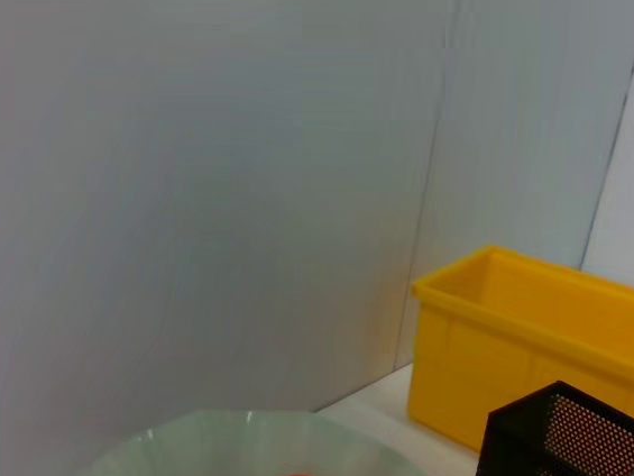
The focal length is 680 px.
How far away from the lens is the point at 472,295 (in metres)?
0.597

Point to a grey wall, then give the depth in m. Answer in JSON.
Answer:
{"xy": [189, 177], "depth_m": 0.384}

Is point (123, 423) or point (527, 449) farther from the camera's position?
point (123, 423)

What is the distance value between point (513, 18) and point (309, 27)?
0.809 ft

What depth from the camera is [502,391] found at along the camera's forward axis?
0.495 m

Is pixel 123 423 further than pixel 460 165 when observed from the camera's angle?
No

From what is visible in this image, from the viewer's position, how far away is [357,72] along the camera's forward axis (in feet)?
1.518

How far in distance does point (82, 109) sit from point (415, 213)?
31.8cm

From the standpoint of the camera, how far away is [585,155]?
803 millimetres

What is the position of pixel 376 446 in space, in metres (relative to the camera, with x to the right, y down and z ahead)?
(0.037, 0.131, 0.430)

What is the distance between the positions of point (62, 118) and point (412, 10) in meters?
0.270

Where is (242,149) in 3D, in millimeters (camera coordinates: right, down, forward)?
(-44, -53, 408)

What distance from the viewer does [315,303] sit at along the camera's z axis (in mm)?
511

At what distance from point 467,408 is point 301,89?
26.8 cm

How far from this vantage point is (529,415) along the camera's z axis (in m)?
0.408

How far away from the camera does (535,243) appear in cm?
78.0

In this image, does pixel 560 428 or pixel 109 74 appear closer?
pixel 109 74

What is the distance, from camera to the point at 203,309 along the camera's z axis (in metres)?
0.425
